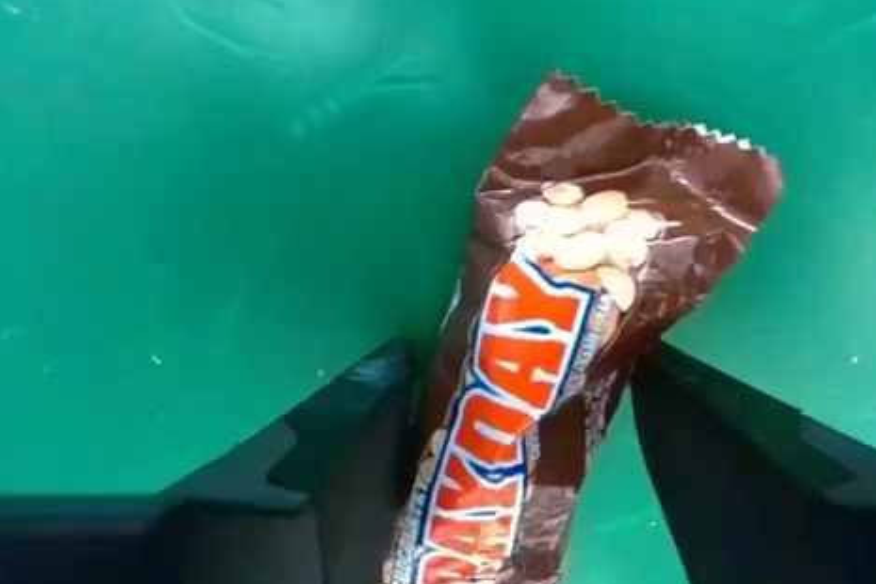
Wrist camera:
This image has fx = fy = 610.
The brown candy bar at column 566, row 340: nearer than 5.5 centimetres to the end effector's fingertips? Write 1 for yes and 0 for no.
1
